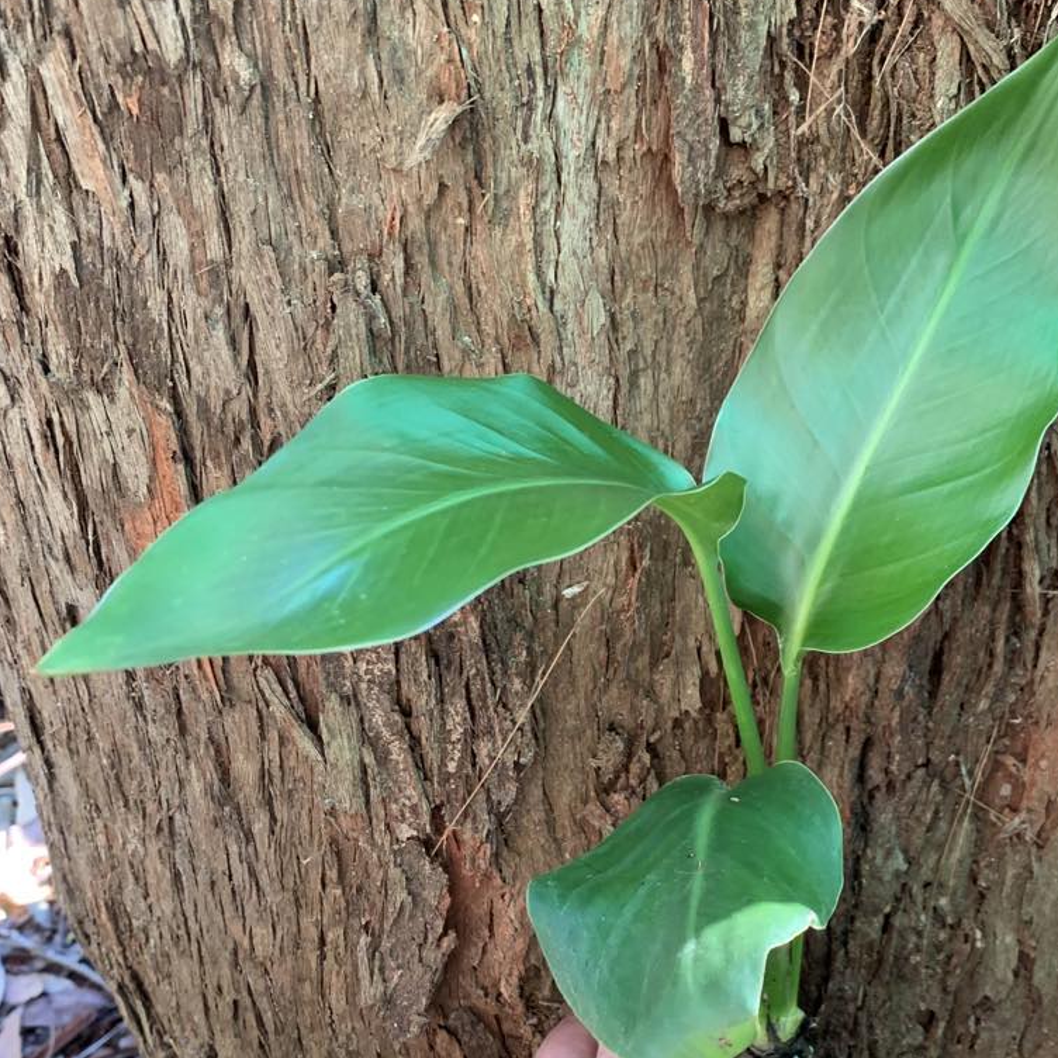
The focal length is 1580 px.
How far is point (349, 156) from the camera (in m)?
0.517
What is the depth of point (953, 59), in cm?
51.3
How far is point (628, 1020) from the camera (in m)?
0.461
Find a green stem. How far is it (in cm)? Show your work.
Position in the image: (788, 955)
Edge pixels: (781, 1041), (799, 656)
Size in pixels = sqrt((799 - 781)^2 + (1041 - 656)^2) = 385 px
Physical size ≈ 14.5 cm
Distance = focal length * physical size / size in pixels = 1580 * 14.5 / 385 = 59.5 cm
